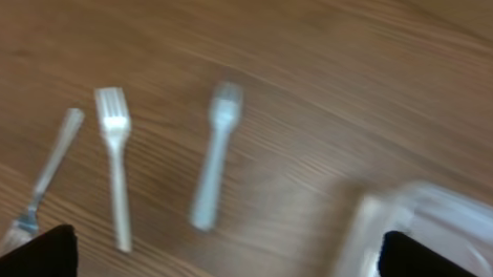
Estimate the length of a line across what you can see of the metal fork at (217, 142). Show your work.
Physical size ≈ 16.1 cm
Edge pixels: (199, 229), (231, 83)
Size in the image = √((231 - 199)² + (229 - 83)²) = 149 px
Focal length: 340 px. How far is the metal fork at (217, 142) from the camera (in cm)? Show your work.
Depth = focal length · physical size / size in the image = 340 · 16.1 / 149 = 36.7 cm
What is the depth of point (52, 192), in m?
0.355
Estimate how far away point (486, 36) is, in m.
0.398
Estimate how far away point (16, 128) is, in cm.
36.4
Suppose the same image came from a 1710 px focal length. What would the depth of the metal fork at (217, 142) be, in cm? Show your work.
Depth = focal length · physical size / size in the image = 1710 · 16.1 / 149 = 184.8 cm
